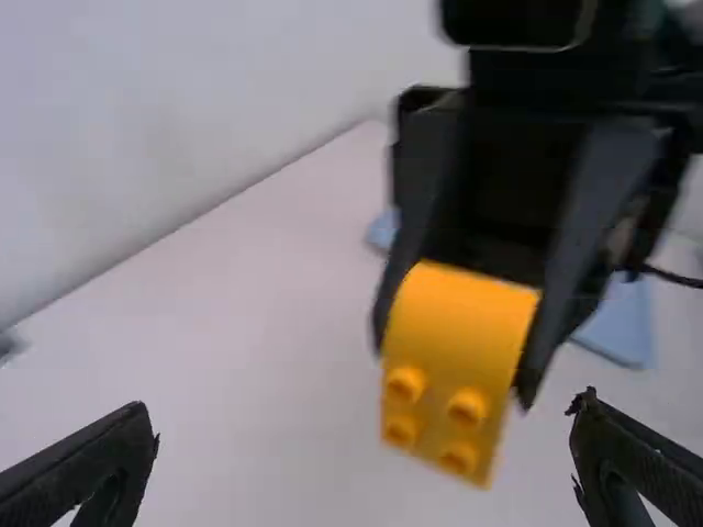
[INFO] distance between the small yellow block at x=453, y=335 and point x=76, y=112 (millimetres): 412
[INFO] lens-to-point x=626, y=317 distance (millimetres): 550
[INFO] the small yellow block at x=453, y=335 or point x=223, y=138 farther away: point x=223, y=138
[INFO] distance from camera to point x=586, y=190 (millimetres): 107
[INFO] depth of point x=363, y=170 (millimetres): 725
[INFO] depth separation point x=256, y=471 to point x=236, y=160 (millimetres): 266
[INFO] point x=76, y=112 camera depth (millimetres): 370
